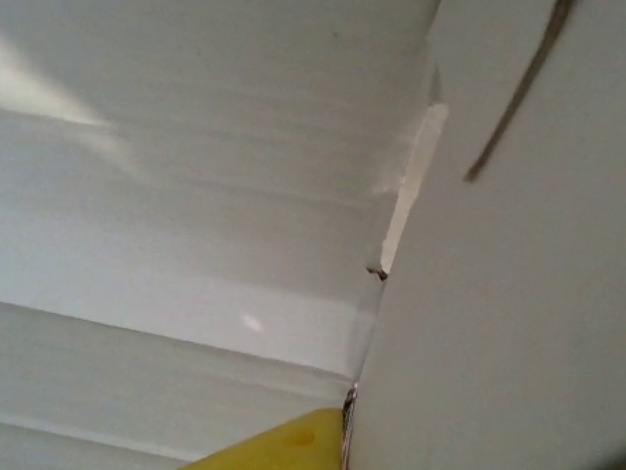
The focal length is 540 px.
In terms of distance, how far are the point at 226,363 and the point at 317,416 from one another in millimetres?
70

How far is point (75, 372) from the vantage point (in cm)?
15.6

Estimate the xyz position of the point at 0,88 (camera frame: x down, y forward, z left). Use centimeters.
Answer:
(-3.4, 12.7, 7.2)

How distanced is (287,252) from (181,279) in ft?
0.095

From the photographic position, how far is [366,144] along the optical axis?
0.126 metres

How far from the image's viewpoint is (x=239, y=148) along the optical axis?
0.128 m

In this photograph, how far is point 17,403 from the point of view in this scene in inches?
6.37

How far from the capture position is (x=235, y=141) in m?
0.128

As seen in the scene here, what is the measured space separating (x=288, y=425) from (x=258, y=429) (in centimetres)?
8.2

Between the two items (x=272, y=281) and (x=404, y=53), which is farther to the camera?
(x=272, y=281)

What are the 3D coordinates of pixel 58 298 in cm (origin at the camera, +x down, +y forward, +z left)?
(1.7, 14.7, 6.8)

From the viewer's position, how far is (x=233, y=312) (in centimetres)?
14.5

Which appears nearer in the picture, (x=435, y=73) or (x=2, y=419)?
(x=435, y=73)

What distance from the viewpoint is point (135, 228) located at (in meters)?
0.138

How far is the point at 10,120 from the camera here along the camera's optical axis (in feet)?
0.426

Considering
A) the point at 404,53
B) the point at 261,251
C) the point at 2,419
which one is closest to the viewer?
the point at 404,53

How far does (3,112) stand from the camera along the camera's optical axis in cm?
12.9

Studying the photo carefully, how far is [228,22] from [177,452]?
0.123 metres

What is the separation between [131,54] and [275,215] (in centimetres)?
4.9

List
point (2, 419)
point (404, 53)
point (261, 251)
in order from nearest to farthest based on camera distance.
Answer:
point (404, 53), point (261, 251), point (2, 419)

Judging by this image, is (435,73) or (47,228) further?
(47,228)

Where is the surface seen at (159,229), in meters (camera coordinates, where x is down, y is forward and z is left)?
(-0.001, 0.138, 0.038)

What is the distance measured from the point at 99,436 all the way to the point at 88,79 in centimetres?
10.4
